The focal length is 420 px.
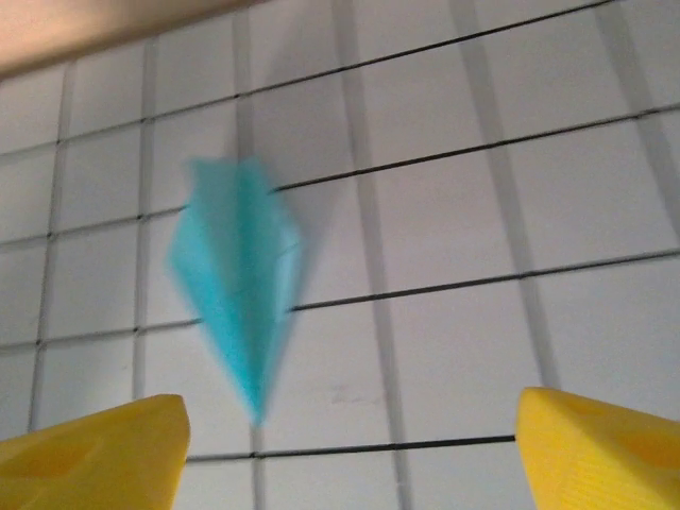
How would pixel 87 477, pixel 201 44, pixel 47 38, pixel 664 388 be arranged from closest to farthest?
pixel 87 477 < pixel 664 388 < pixel 201 44 < pixel 47 38

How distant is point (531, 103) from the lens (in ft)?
1.021

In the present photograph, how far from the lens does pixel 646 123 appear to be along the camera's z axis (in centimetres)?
28.8

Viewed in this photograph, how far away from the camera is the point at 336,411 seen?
288mm

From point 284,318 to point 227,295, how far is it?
0.044m

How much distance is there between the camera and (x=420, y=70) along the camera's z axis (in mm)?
340

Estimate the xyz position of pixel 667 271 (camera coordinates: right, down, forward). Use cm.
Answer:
(20.7, 0.8, 26.2)

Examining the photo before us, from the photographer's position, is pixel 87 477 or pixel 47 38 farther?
pixel 47 38

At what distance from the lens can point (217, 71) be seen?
0.393 metres

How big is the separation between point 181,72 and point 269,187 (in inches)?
6.51

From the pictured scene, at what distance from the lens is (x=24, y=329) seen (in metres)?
0.369

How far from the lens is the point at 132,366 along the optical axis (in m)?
0.334

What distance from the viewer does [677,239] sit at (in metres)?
0.265

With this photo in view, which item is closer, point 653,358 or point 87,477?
point 87,477

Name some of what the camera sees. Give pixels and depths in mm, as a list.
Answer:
- plane (239,281): 311 mm

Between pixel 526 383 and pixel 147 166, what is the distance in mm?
358

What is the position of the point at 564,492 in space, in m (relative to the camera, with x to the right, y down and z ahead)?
(0.040, 0.042, 0.074)

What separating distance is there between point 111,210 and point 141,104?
0.110 metres
